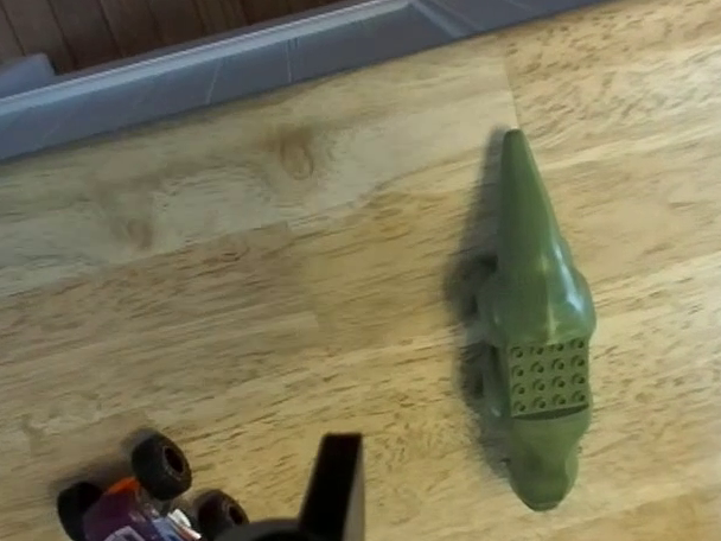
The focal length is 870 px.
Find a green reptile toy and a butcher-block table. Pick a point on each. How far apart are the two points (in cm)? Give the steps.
Green reptile toy: pixel (544, 322), depth ≈ 32.1 cm
Butcher-block table: pixel (208, 314), depth ≈ 35.9 cm
Gap across the image ≈ 13.4 cm
Depth gap = 35.9 - 32.1 = 3.8 cm
Straight-line distance = sqrt(gap across the image^2 + depth gap^2) = sqrt(13.4^2 + 3.8^2) = 13.9 cm
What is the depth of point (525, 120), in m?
0.341
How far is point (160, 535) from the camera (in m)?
0.366
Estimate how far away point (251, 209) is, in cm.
34.2
